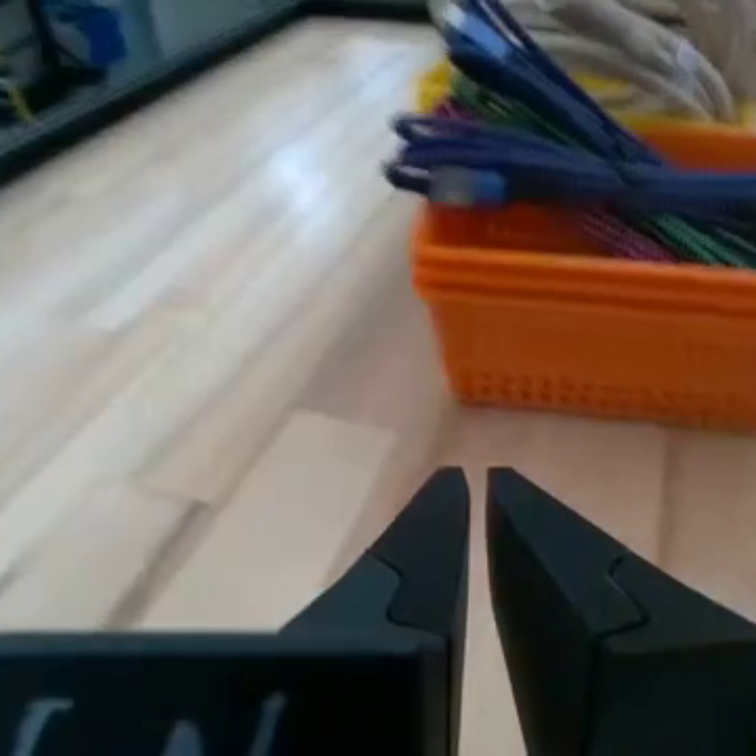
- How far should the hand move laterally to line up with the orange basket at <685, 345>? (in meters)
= 0.075 right
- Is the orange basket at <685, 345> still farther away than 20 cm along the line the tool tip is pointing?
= no
